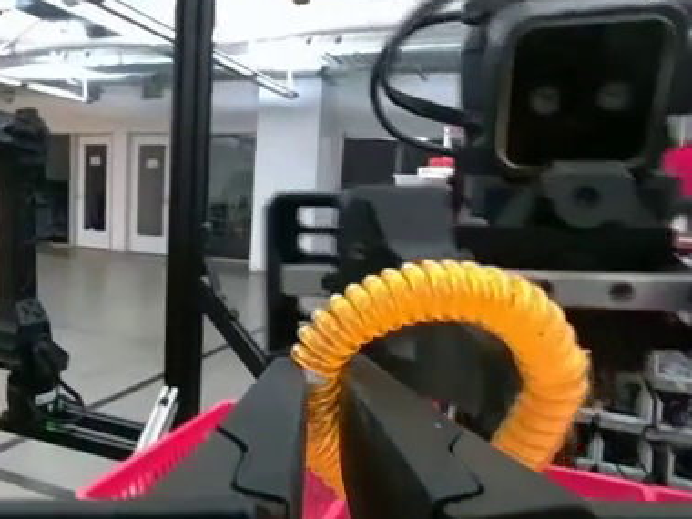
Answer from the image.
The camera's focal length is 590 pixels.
Query: The orange coil at x=454, y=294 — depth?
Result: 4.0 inches
Query: Estimate depth: pixel x=315, y=130.
Result: 200.1 inches
Query: Report the depth value at pixel x=277, y=179.
Result: 202.4 inches
Query: Depth of pixel x=549, y=24 from the viewer?
Result: 7.1 inches
Query: How much further away from here is pixel x=13, y=326 than pixel x=625, y=84?
Result: 20.1 inches
Query: Who's closer to the camera, pixel x=88, y=117 or pixel x=419, y=248?
Result: pixel x=419, y=248
Query: What distance separates the orange coil at x=454, y=294 from pixel x=419, y=248?
Result: 2.2 inches
Query: Determine the distance from pixel x=625, y=84 to pixel x=13, y=326.
Result: 28.8 inches
